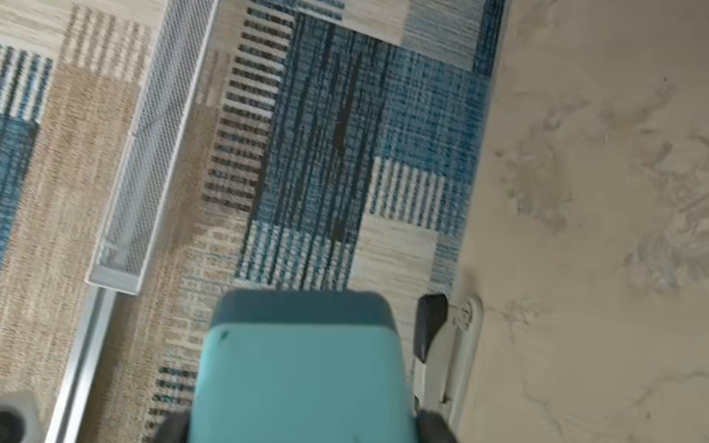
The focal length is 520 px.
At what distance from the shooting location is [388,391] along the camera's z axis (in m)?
0.094

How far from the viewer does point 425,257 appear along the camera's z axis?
27.77 inches

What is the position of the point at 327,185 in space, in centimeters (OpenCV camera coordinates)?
(-3.7, -4.5, 65.5)

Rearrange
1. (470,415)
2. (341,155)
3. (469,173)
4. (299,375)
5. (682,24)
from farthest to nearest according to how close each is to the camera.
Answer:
(469,173) → (341,155) → (470,415) → (682,24) → (299,375)

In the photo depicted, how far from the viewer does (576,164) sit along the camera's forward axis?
485 millimetres

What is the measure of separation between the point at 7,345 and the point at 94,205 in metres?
0.165

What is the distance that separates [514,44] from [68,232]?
0.548 metres

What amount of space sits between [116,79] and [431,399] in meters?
0.478

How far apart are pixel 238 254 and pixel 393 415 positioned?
1.825 ft

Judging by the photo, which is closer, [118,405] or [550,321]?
[550,321]

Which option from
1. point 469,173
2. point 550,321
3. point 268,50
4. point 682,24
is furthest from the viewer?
point 469,173

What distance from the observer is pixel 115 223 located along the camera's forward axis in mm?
502

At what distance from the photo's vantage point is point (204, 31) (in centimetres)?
52.7

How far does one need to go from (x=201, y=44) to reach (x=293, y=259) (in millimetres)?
266

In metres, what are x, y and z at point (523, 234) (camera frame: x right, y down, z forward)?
(0.163, 0.009, 0.536)

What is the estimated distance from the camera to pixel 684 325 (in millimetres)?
373

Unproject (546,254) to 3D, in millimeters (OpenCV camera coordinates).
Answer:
(172, 25, 501)

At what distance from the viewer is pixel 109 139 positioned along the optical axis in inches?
22.14

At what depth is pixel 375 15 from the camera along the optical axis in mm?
657

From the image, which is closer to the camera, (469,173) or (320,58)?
(320,58)

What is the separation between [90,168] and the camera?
558 millimetres

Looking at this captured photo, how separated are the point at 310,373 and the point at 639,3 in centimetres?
47.3
